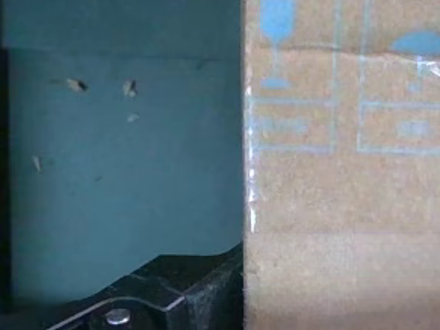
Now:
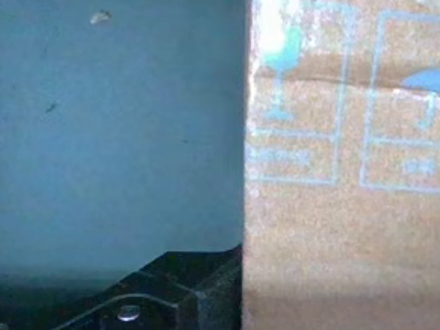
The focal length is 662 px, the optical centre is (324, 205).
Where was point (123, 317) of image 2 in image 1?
on the gripper
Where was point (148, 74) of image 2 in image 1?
[167, 155]
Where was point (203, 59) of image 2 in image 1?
[204, 144]
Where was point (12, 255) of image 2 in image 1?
[68, 284]
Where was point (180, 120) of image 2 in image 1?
[189, 185]
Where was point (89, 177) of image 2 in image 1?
[125, 227]
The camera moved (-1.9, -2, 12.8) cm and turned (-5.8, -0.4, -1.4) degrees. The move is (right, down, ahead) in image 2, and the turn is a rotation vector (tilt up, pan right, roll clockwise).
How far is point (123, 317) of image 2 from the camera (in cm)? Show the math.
Same point in image 1: it moves with the camera, so can't triangulate
Estimated depth ≈ 10.9 cm
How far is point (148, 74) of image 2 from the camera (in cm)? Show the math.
Same point in image 1: (167, 155)
Lens distortion: small
Without the rotation = (167, 155) rotated by (5.8, 0.4, 1.4) degrees = (172, 83)
Shift in x = 172 − 148 = 24 px
Pixels from centre = 172 − 324 = -152 px
Depth = (focal length × move right − pixels from centre × move ahead) ÷ shift = (662 × (-1.9) − (-152) × 12.8) ÷ 24 = (-1257.8 − (-1945.6)) ÷ 24 = 687.8 ÷ 24 = 28.7 cm
